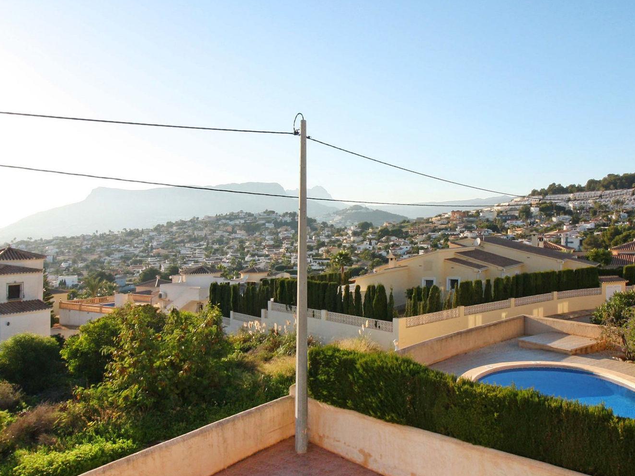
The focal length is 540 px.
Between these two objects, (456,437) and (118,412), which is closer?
(456,437)

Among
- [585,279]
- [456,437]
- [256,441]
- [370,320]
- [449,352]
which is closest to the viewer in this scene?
[456,437]

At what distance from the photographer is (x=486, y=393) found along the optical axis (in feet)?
27.1

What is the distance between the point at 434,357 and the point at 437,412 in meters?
7.30

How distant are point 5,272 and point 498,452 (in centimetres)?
3466

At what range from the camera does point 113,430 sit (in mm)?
10527

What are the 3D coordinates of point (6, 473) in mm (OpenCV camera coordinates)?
(-4828, 3691, 8491)

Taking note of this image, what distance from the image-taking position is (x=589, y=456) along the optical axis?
23.2 feet

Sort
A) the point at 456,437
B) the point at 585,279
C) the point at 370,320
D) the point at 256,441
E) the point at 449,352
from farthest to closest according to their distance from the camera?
the point at 585,279 → the point at 370,320 → the point at 449,352 → the point at 256,441 → the point at 456,437

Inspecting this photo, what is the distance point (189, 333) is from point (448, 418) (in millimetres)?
6601

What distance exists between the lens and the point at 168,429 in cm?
1071

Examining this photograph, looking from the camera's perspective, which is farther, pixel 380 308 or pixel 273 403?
pixel 380 308

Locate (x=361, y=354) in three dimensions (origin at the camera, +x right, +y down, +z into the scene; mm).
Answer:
(908, 2370, 10783)

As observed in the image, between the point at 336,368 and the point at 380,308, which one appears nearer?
the point at 336,368

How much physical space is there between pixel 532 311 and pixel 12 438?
786 inches

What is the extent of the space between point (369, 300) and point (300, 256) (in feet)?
38.7

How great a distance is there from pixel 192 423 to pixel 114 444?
1.72 meters

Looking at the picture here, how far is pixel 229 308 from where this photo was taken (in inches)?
1253

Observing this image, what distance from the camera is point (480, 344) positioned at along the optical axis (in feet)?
59.1

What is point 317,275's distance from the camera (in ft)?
112

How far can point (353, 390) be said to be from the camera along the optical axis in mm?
10325

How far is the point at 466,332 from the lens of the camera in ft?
57.5

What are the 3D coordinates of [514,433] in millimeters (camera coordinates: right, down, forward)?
(3014, 2982, 7833)
